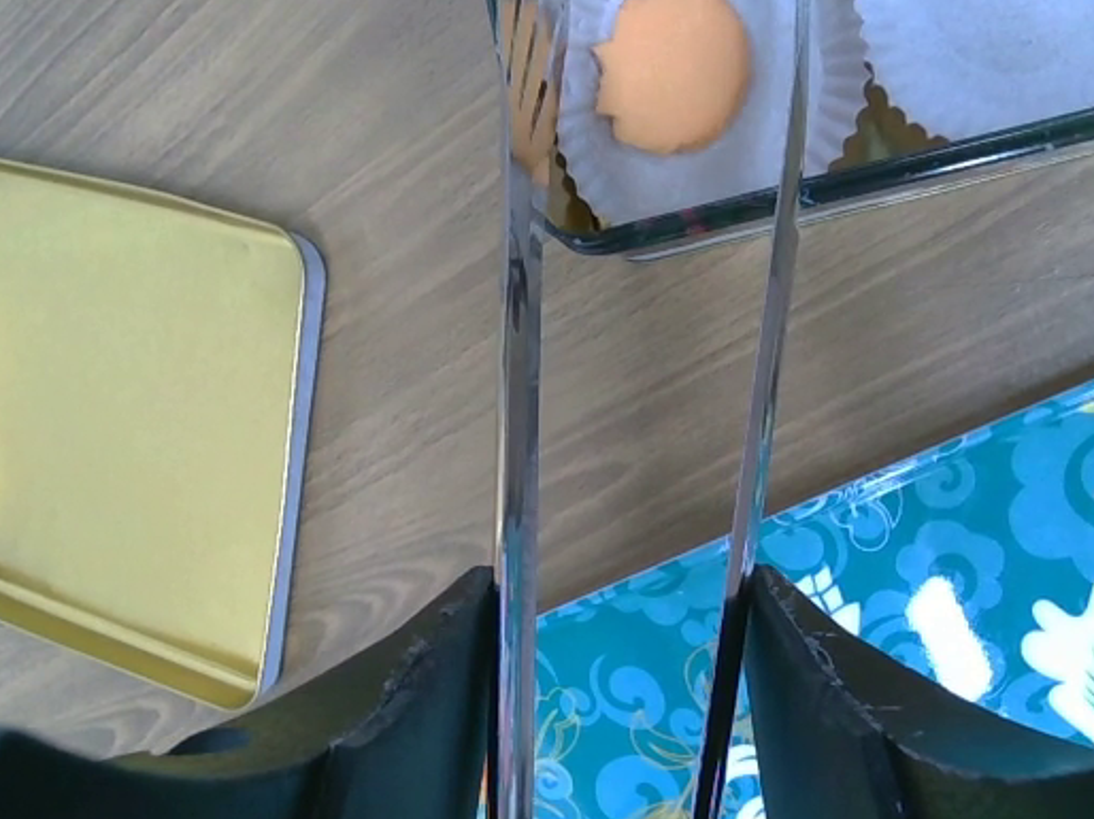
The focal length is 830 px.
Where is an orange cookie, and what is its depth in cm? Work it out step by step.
Position in the image: (677, 54)
Edge pixels: (602, 71), (750, 66)
Size in pixels = √((750 − 602)² + (71 − 66)²) = 148 px
Real size ≈ 3.9 cm
Depth = focal length × real size ÷ size in pixels = 830 × 3.9 ÷ 148 = 21.9 cm
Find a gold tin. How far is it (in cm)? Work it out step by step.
Position in the image: (135, 330)
Edge pixels: (83, 652), (137, 189)
Size in pixels = √((137 − 83)² + (652 − 189)²) = 466 px
Real size ≈ 17.7 cm
Depth = focal length × real size ÷ size in pixels = 830 × 17.7 ÷ 466 = 31.5 cm
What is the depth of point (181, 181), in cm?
28.0
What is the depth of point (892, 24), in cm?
19.8
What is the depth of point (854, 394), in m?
0.234
